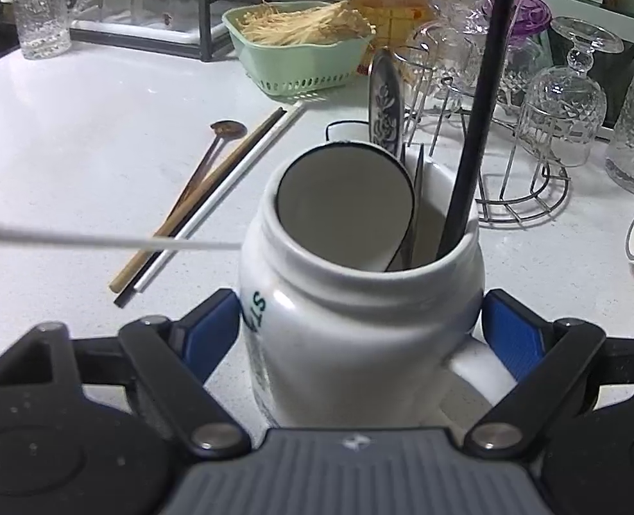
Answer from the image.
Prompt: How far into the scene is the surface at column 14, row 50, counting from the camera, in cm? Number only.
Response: 55.4

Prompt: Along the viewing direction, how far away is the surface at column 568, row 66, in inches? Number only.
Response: 12.4

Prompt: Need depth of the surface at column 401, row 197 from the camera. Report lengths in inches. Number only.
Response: 5.1

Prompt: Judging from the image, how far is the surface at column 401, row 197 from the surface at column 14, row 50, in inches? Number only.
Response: 27.5

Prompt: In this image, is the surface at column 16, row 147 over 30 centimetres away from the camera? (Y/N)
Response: Y

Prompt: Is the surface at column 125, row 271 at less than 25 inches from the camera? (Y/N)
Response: Y

